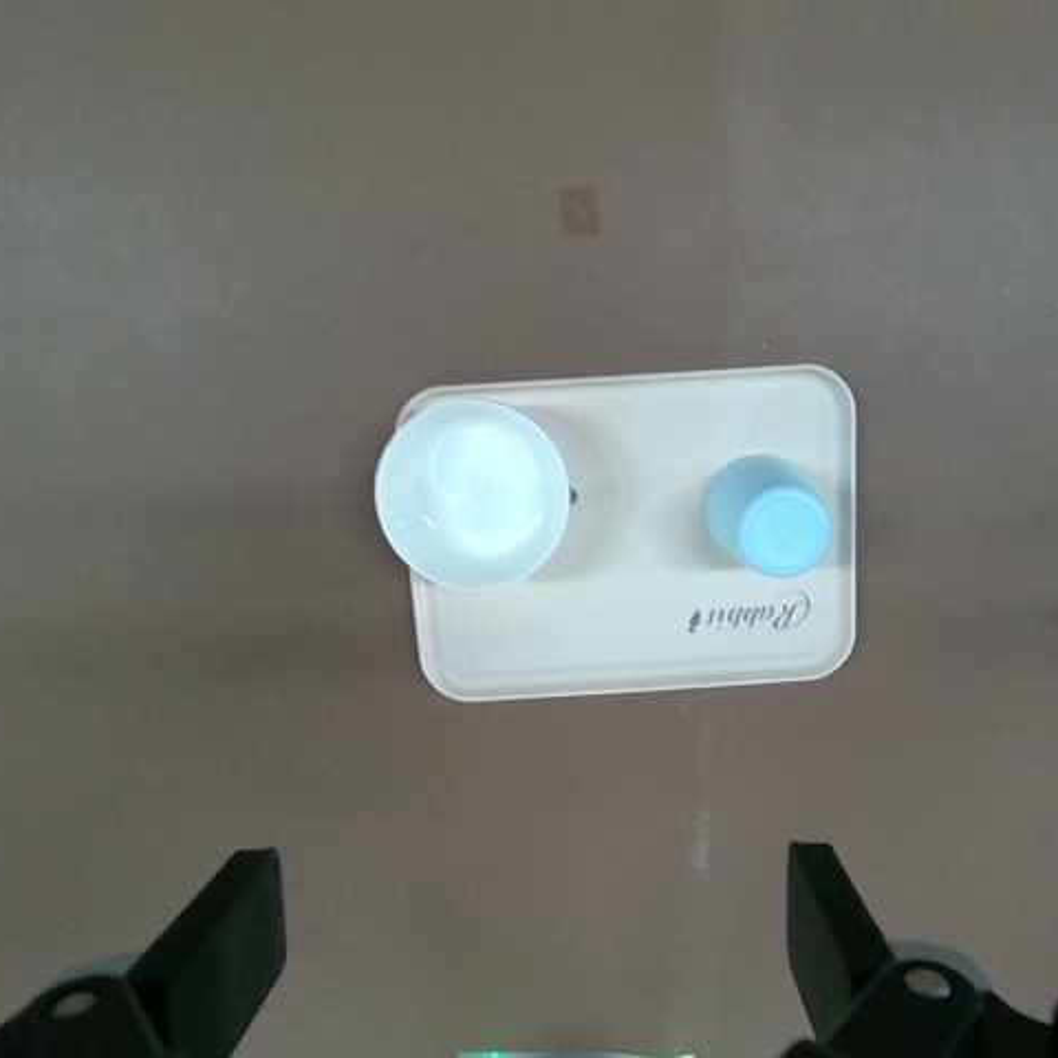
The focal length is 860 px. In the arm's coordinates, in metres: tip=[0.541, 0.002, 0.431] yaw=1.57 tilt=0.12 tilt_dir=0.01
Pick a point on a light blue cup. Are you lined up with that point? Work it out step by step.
Light blue cup: pixel (765, 512)
Where the gripper would land: (577, 497)
Offset right in the picture ≈ 0.113 m
Offset up in the picture ≈ 0.003 m
Picture right, in the arm's axes = (cos(yaw), sin(yaw)) = (cos(1.57), sin(1.57)) = (0.001, 1.000)
Picture up, in the arm's axes = (-sin(yaw), cos(yaw)) = (-1.000, 0.001)
Move = offset right × picture right + offset up × picture up = 0.113 × (0.001, 1.000) + 0.003 × (-1.000, 0.001) = (-0.003, 0.113) m
Target = tip + move = (0.541, 0.002) + (-0.003, 0.113) = (0.538, 0.115) m
Length of the move = √((-0.003)² + 0.113²) = 0.113 m
Lined up (within 0.02 m)? 0.113 ≥ 0.02, so no
